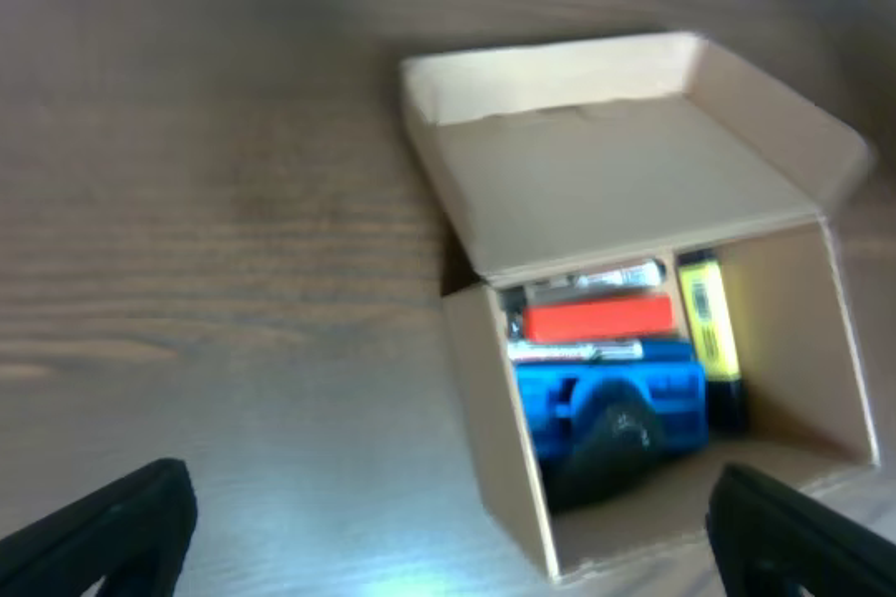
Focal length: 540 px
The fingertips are 228 millimetres off the table.
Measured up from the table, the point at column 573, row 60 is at 31 millimetres.
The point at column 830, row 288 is 97 millimetres above the table.
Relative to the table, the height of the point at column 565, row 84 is 17 millimetres.
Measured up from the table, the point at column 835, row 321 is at 95 millimetres.
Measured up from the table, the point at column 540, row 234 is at 87 millimetres.
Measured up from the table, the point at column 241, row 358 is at 0 millimetres.
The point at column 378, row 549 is 0 millimetres above the table.
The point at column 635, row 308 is 29 millimetres above the table.
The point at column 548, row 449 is 23 millimetres above the table.
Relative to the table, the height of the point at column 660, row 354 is 15 millimetres.
